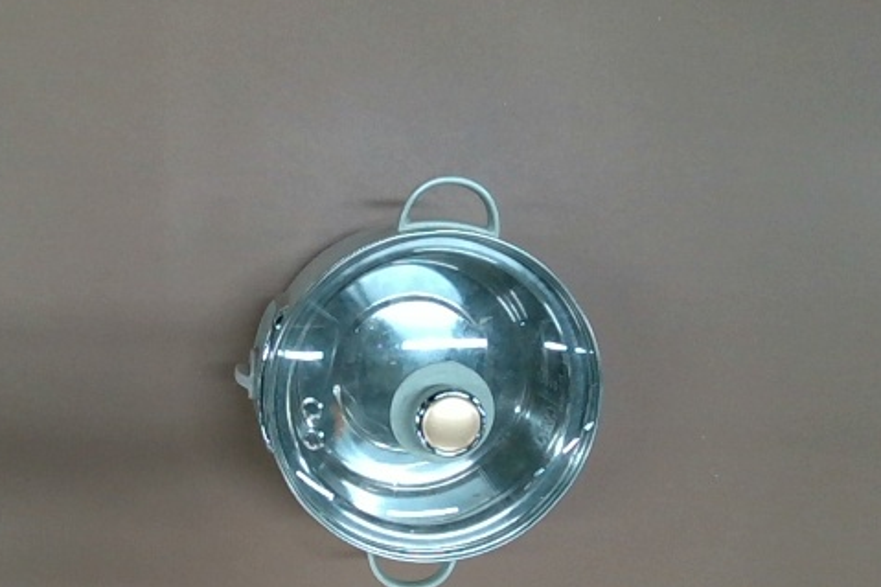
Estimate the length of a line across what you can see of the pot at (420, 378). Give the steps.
True size: about 24.3 cm
Edge pixels: (291, 491), (563, 286)
Size in pixels = sqrt((563 - 291)^2 + (491 - 286)^2) = 341 px
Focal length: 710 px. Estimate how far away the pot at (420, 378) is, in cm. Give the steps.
Depth = focal length * true size / size in pixels = 710 * 24.3 / 341 = 50.6 cm
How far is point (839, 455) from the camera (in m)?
0.681
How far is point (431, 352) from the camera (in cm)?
59.2
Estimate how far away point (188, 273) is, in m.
0.603
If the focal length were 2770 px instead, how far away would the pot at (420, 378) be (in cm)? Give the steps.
Depth = focal length * true size / size in pixels = 2770 * 24.3 / 341 = 197.4 cm
